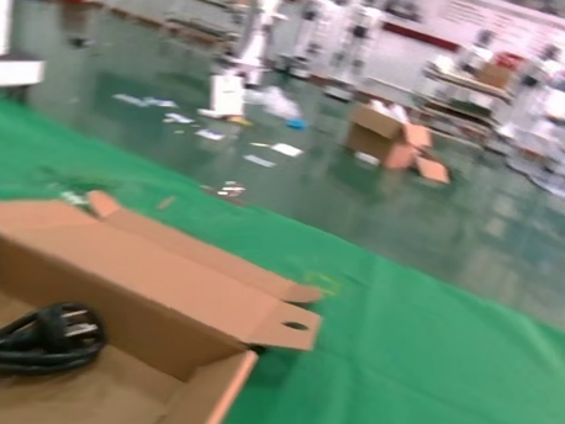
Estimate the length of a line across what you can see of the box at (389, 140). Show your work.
Physical size ≈ 58.4 cm
Endpoints: (352, 125), (417, 152)
Size in the image = √((417 − 352)² + (152 − 125)²) = 70 px
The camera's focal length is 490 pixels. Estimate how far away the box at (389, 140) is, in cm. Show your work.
Distance = focal length × physical size ÷ size in the image = 490 × 58.4 ÷ 70 = 408.8 cm
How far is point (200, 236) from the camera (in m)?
0.607
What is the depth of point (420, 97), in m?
5.261
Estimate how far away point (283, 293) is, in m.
0.541
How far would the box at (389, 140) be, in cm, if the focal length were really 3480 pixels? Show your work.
Distance = focal length × physical size ÷ size in the image = 3480 × 58.4 ÷ 70 = 2903.3 cm
